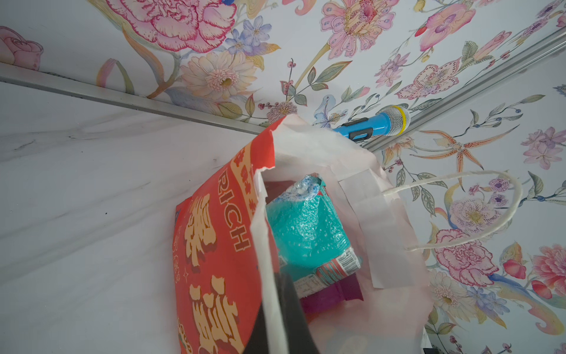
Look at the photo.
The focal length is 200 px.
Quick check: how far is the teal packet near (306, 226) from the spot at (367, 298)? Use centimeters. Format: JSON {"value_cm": 12.0}
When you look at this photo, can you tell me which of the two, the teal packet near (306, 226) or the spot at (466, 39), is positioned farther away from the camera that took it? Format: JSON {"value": "spot at (466, 39)"}
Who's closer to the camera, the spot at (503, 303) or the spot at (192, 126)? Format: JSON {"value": "spot at (192, 126)"}
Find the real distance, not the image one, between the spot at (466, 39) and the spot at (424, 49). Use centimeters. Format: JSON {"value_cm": 9.5}
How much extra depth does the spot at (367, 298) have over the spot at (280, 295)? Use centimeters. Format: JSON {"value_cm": 14.1}
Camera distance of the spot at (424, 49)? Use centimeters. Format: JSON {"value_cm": 45.4}
